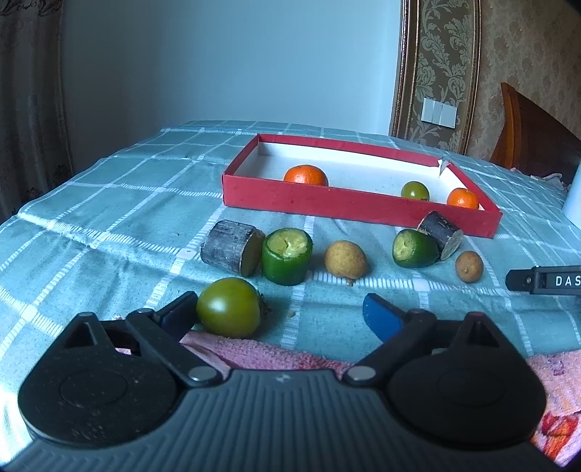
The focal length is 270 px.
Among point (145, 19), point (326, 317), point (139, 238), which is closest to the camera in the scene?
point (326, 317)

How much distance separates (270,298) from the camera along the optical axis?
16.9cm

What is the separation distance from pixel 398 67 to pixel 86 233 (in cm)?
96.4

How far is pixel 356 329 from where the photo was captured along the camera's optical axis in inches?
5.92

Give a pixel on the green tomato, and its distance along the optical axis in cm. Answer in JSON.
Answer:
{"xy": [229, 306], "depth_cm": 12.7}

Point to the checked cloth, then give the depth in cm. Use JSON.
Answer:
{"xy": [109, 203], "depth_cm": 26.2}

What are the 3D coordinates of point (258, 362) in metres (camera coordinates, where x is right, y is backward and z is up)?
(-0.012, -0.115, -0.061)

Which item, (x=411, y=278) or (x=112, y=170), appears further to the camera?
(x=112, y=170)

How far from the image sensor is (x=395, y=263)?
0.205 m

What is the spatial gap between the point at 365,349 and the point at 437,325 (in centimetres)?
6.3

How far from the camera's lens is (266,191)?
0.251 metres

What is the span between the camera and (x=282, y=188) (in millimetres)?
247

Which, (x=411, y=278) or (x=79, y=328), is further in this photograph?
(x=411, y=278)

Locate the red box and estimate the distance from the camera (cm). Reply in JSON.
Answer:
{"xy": [356, 207], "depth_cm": 24.9}

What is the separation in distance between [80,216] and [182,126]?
0.478 meters

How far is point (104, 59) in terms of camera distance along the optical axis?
65.3 cm

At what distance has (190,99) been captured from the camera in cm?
80.0

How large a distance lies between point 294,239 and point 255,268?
3.6 centimetres

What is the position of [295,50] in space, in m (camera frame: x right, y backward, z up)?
(0.040, -0.756, 0.599)

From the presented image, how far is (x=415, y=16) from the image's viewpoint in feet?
2.070
